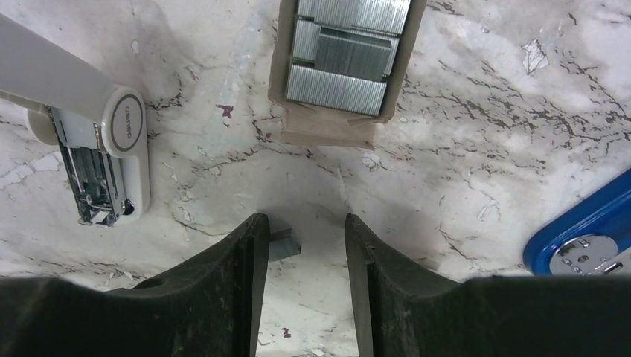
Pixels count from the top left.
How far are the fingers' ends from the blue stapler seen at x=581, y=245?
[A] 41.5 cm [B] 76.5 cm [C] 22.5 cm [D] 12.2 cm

D

